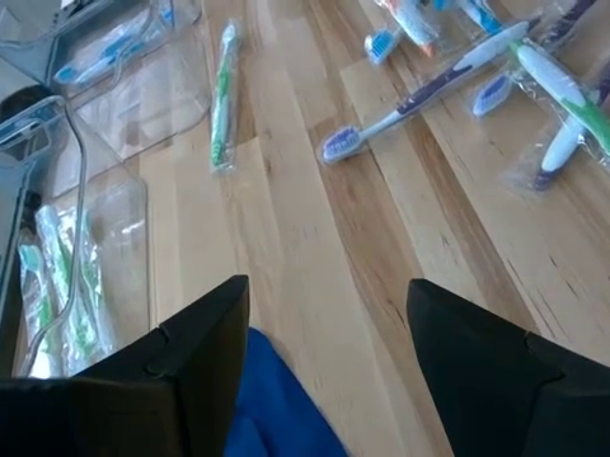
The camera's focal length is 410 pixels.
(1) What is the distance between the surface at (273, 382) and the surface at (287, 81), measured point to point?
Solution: ~10.6 in
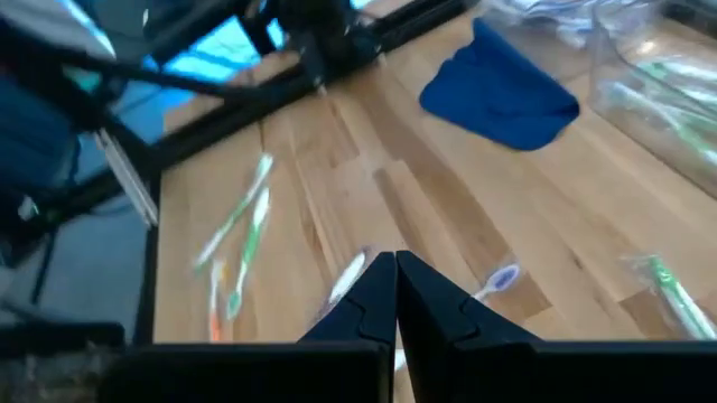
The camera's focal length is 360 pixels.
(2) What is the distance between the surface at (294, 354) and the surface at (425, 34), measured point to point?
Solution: ~24.5 in
